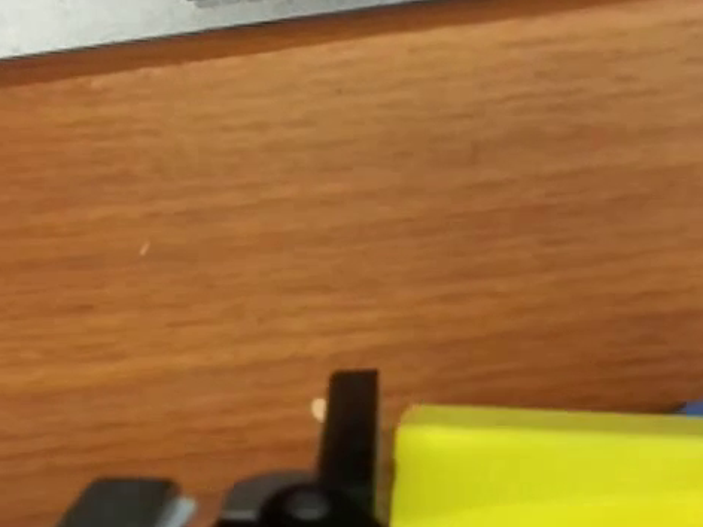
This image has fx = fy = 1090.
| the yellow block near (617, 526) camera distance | 15.1 cm. |
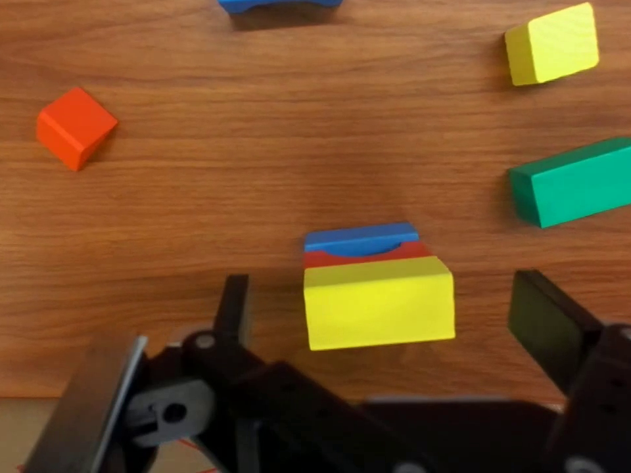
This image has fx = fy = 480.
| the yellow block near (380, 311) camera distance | 19.4 cm. |
